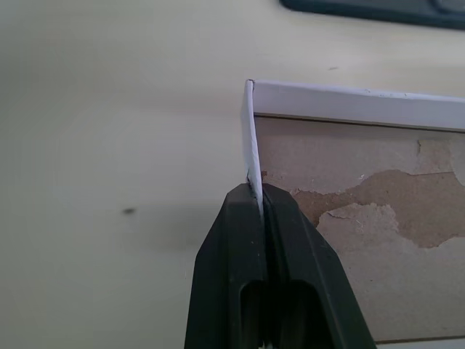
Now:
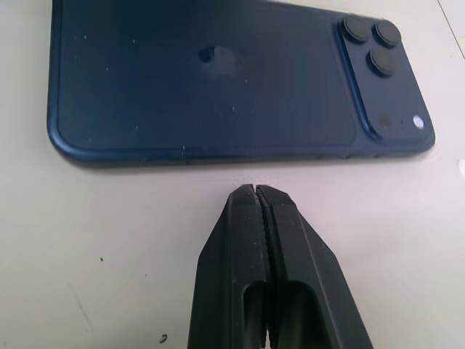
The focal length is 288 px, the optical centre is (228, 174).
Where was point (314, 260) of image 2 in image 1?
on the gripper
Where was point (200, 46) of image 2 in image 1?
out of view
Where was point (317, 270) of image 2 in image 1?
on the gripper
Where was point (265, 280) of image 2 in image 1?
on the gripper
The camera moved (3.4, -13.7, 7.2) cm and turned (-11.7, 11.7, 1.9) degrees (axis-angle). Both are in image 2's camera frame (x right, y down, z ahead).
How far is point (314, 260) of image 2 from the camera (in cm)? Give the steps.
In image 1: it moves with the camera, so can't triangulate
Depth by eye ≈ 6.2 cm
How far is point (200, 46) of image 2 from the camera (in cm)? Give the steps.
In image 1: out of view, so can't triangulate
Depth by eye ≈ 11.0 cm
